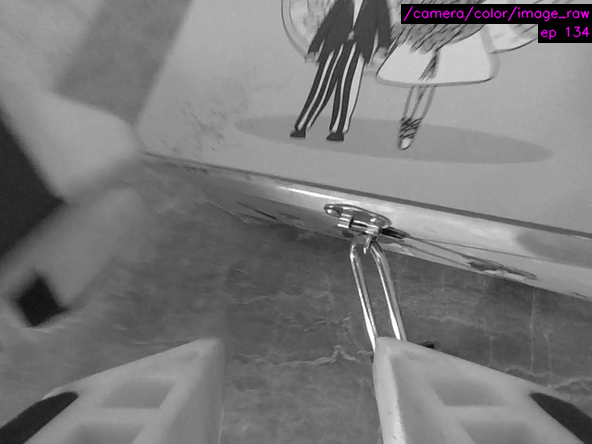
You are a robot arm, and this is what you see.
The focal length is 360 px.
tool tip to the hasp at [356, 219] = 5.0 cm
